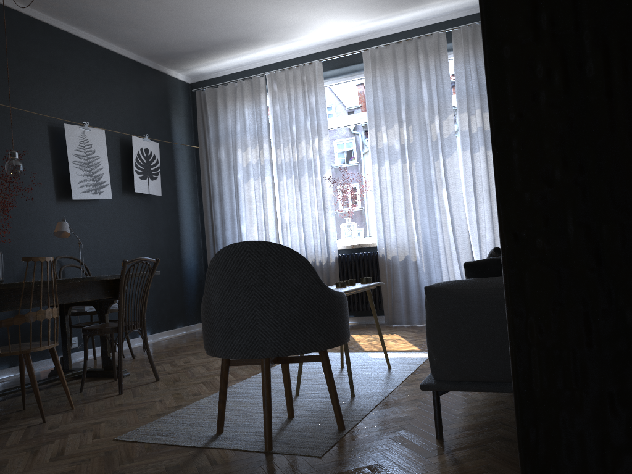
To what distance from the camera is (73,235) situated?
4.83 meters

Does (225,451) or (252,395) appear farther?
(252,395)

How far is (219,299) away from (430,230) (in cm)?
342

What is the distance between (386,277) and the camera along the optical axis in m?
5.46

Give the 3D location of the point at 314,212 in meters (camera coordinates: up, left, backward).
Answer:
(0.35, 0.02, -5.72)

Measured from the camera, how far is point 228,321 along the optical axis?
2.15 metres

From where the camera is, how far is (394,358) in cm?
373

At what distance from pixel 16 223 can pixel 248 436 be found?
307cm

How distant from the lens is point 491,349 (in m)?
1.92

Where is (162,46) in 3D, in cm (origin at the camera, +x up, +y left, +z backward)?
(203, 157, -557)

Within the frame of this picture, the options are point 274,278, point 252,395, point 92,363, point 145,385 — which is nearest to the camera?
point 274,278

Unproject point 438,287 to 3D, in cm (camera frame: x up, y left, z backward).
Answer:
(-15, -45, -202)

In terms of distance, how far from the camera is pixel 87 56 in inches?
203

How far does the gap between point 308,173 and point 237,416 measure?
139 inches

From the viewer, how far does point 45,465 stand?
2.15 m

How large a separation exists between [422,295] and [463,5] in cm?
279

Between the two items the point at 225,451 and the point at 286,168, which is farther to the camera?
the point at 286,168

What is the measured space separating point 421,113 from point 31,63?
136 inches

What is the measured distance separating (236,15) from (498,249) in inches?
148

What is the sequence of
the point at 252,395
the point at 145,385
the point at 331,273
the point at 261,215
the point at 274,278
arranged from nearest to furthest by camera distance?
the point at 274,278, the point at 252,395, the point at 145,385, the point at 331,273, the point at 261,215

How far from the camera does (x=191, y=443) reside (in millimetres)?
2256

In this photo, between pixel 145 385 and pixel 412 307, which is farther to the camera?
pixel 412 307

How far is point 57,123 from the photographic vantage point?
477 centimetres
